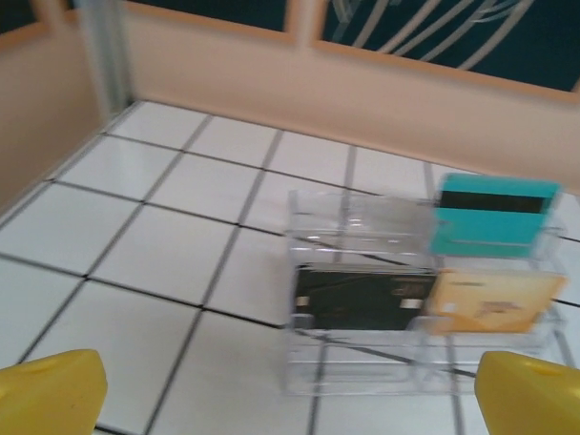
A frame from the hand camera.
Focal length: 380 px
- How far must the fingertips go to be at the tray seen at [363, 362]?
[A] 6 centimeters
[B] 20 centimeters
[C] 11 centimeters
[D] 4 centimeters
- [B] 20 centimeters
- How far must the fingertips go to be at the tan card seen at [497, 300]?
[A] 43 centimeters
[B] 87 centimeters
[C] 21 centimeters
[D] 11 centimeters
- [C] 21 centimeters
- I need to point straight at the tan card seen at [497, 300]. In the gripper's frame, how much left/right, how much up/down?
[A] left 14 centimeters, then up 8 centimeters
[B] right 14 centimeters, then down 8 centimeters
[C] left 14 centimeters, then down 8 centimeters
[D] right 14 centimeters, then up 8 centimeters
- [B] right 14 centimeters, then down 8 centimeters
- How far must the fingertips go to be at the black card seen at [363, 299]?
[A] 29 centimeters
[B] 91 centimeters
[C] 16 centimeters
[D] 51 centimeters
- [C] 16 centimeters
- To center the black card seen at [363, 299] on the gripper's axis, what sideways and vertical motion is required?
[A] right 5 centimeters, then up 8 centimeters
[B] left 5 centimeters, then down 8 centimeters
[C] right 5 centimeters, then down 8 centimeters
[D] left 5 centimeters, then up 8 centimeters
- [C] right 5 centimeters, then down 8 centimeters
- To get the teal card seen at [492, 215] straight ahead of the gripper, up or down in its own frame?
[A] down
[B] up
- [A] down
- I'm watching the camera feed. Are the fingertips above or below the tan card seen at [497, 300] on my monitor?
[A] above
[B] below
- [B] below
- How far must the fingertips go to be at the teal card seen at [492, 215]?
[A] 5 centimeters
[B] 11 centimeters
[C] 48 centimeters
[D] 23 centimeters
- [D] 23 centimeters
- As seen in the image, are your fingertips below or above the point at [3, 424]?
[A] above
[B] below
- [A] above
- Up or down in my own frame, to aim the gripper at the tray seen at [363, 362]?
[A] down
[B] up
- [A] down
